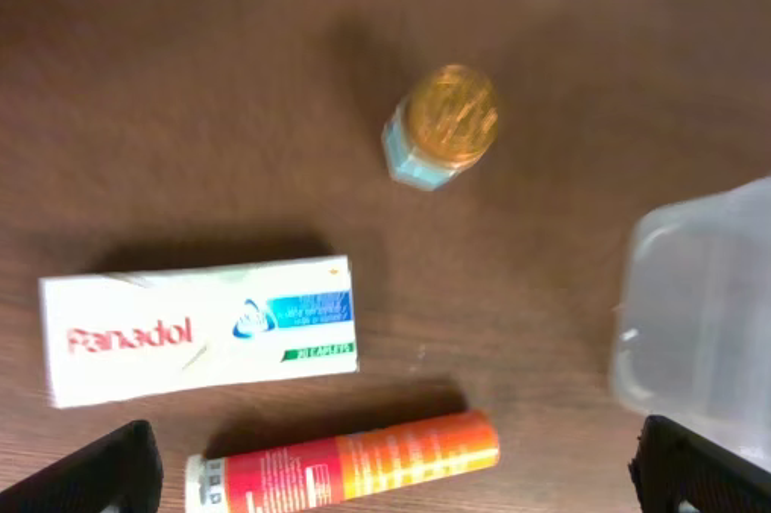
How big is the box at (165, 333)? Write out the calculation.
True size ~ 12.1 cm
Opposite edges: (44, 343), (353, 319)
Size in pixels = sqrt((353 - 44)**2 + (343 - 319)**2) = 310 px
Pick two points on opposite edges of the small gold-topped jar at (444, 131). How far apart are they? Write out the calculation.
True size ~ 3.9 cm
Opposite edges: (408, 95), (474, 162)
Size in pixels = sqrt((474 - 408)**2 + (162 - 95)**2) = 94 px
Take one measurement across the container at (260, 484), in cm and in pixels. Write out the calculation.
True size ~ 13.7 cm
Opposite edges: (186, 500), (498, 450)
Size in pixels = sqrt((498 - 186)**2 + (500 - 450)**2) = 316 px
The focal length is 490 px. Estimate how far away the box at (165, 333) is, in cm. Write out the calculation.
Depth = focal length * true size / size in pixels = 490 * 12.1 / 310 = 19.1 cm
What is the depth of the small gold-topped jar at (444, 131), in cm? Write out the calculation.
Depth = focal length * true size / size in pixels = 490 * 3.9 / 94 = 20.3 cm
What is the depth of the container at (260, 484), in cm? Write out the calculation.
Depth = focal length * true size / size in pixels = 490 * 13.7 / 316 = 21.2 cm
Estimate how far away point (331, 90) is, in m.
0.24
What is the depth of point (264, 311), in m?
0.21
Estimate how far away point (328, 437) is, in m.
0.24
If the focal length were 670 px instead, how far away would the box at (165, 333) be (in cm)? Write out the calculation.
Depth = focal length * true size / size in pixels = 670 * 12.1 / 310 = 26.2 cm
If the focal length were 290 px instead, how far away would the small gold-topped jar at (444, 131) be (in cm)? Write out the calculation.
Depth = focal length * true size / size in pixels = 290 * 3.9 / 94 = 12.0 cm
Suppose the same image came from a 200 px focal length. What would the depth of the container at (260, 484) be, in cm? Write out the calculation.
Depth = focal length * true size / size in pixels = 200 * 13.7 / 316 = 8.7 cm
